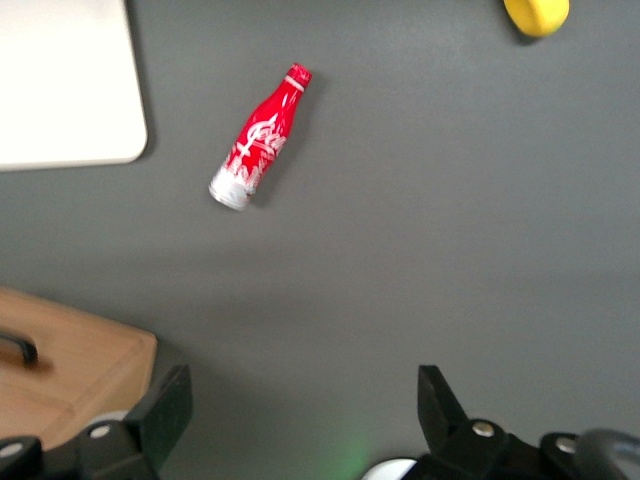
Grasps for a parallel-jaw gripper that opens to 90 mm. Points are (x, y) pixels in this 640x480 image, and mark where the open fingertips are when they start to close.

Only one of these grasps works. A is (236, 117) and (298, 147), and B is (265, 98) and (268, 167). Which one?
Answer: A

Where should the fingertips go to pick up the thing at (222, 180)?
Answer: [[241, 121], [289, 153]]

